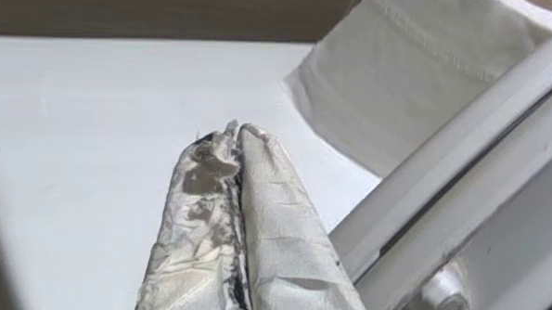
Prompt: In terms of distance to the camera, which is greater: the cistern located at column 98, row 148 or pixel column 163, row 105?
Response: My answer is pixel column 163, row 105.

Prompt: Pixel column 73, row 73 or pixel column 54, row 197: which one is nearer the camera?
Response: pixel column 54, row 197

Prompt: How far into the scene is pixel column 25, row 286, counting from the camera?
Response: 19.4 cm.

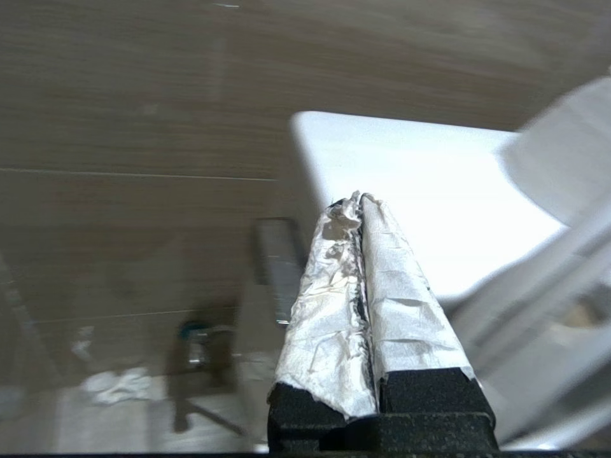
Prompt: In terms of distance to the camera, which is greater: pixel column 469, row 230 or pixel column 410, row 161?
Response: My answer is pixel column 410, row 161.

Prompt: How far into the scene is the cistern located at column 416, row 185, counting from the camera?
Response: 28.9 cm.

